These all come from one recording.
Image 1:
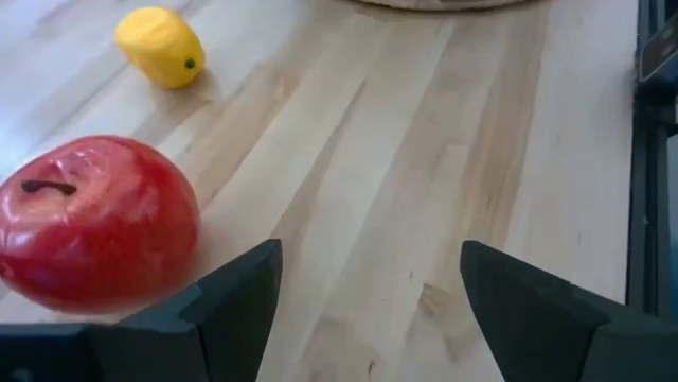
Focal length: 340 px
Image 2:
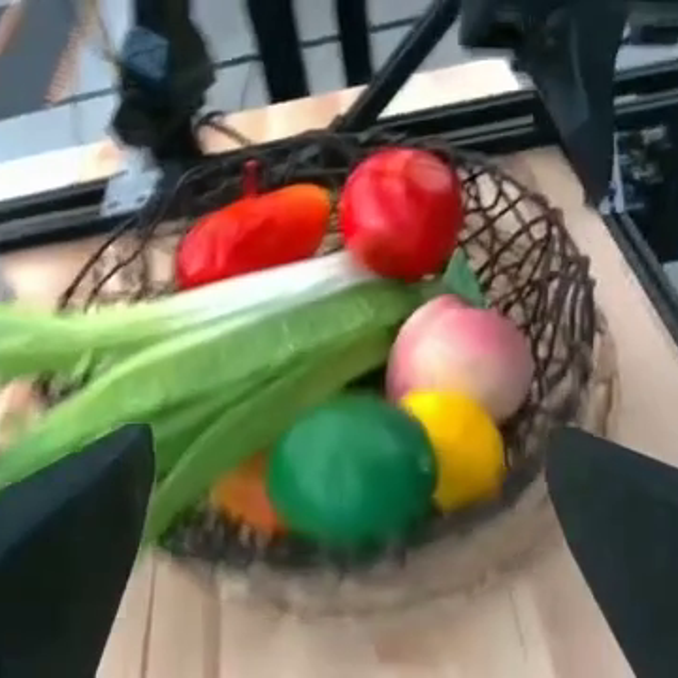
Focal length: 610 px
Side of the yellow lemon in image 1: left.
